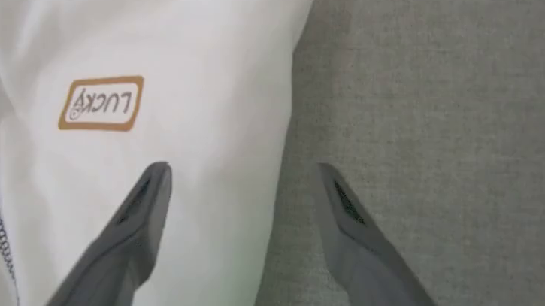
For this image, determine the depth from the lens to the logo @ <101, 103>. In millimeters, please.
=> 150mm
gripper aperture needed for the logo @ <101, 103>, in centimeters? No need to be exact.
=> 2cm
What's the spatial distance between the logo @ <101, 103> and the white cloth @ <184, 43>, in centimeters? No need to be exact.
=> 4cm
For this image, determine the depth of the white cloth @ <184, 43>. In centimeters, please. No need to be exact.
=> 14cm
